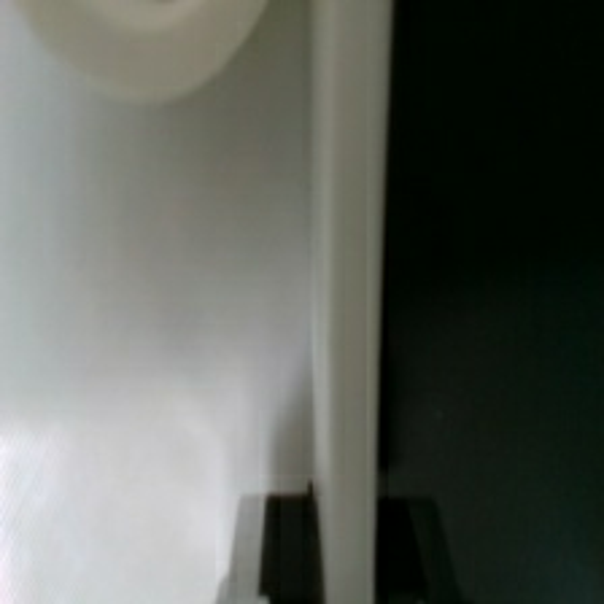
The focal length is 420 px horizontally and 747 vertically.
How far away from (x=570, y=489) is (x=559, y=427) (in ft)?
0.036

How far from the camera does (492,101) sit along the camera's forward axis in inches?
3.19

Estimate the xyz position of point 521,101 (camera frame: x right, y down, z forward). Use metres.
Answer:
(0.041, -0.021, 0.082)

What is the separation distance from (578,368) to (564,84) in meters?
0.036

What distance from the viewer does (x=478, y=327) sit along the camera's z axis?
0.298ft

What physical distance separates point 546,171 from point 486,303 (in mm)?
18

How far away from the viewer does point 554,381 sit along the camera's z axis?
0.312 ft

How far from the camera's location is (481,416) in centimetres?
9.5

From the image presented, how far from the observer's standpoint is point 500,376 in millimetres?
94

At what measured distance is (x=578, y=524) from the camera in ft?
0.341

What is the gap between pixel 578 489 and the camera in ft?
0.334

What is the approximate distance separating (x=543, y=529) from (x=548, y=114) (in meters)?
0.057

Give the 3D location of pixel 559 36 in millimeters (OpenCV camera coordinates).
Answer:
(47, -27, 80)

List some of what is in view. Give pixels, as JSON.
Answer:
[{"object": "round socket", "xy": [163, 33]}]

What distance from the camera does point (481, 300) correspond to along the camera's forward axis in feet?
0.294
